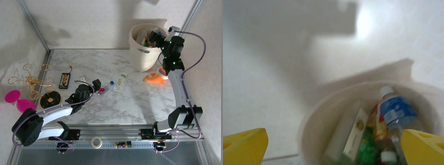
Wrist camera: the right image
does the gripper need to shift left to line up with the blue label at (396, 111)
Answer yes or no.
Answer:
no
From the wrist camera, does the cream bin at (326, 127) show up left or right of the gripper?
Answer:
left
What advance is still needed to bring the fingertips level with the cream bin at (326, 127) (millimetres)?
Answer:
215
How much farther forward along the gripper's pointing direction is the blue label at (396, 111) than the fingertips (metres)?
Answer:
0.15
